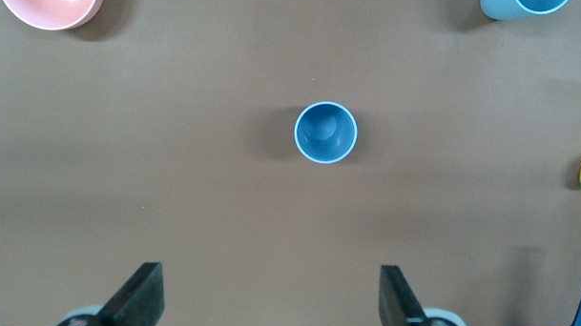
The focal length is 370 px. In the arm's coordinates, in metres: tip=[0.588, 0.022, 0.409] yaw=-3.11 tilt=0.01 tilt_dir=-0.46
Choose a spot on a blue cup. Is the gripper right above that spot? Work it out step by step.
Blue cup: pixel (325, 128)
Going straight down, the gripper lands at: (290, 148)
Offset right in the image: about 0.054 m
Offset up in the image: about 0.030 m
Image right, in the arm's axes = (cos(yaw), sin(yaw)) = (cos(-3.11), sin(-3.11)) = (-1.000, -0.032)
Image up, in the arm's axes = (-sin(yaw), cos(yaw)) = (0.032, -1.000)
Move = offset right * image right + offset up * image up = 0.054 * (-1.000, -0.032) + 0.030 * (0.032, -1.000) = (-0.053, -0.032) m
Goal = tip + move = (0.588, 0.022) + (-0.053, -0.032) = (0.535, -0.010) m
Length of the move = sqrt((-0.053)^2 + (-0.032)^2) = 0.062 m
Lined up (within 0.02 m)? 0.062 >= 0.02, so no
